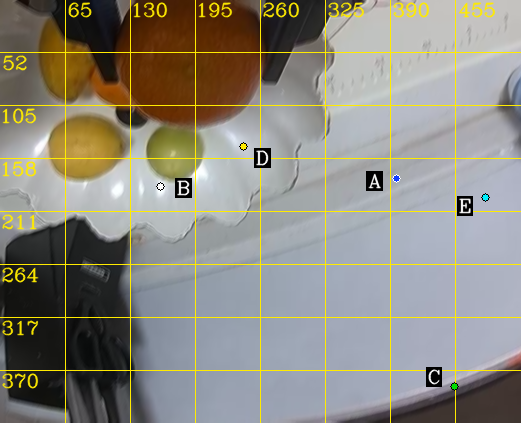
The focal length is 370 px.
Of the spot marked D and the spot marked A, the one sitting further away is the spot marked A.
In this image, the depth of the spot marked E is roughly 34.6 cm.
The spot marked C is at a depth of 29.9 cm.
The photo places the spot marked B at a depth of 33.5 cm.
